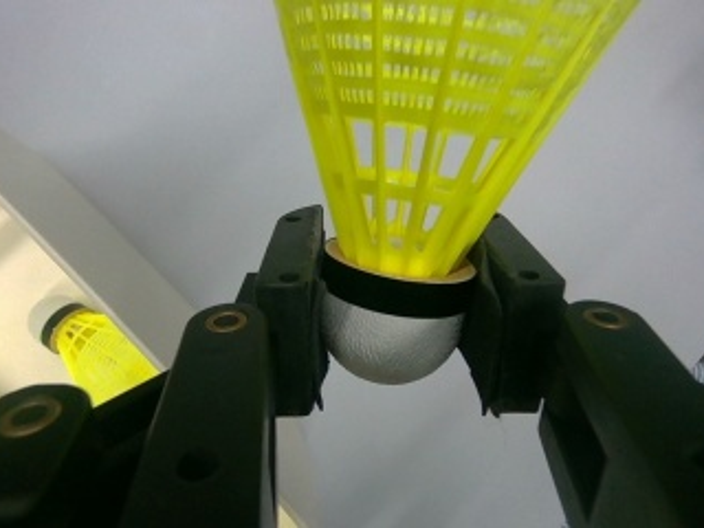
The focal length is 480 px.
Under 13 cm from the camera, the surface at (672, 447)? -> yes
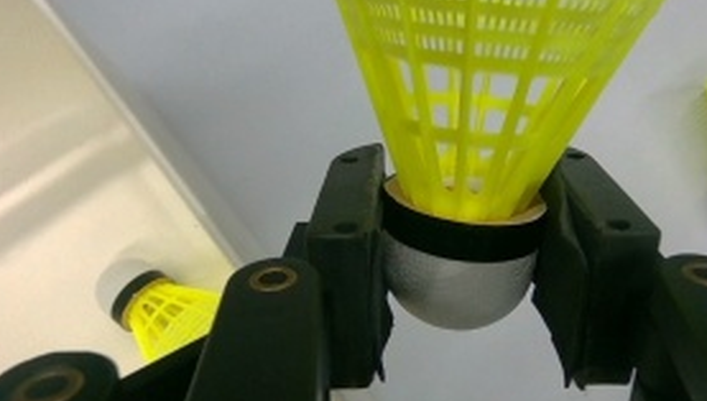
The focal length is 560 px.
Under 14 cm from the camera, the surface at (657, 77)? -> no
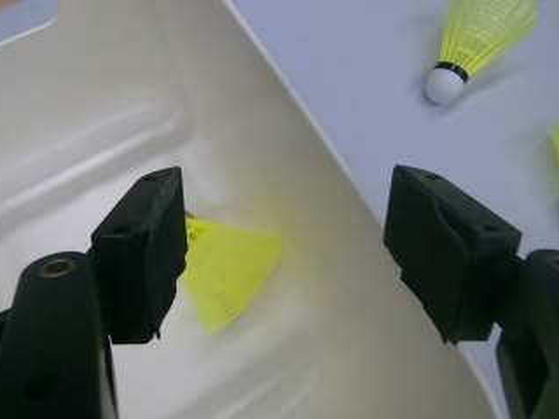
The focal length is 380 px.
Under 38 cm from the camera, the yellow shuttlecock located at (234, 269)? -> yes
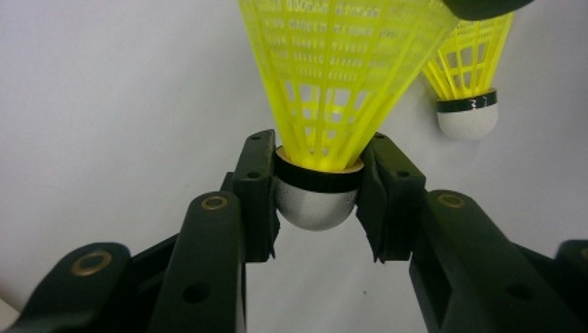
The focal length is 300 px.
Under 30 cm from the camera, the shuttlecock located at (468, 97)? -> yes
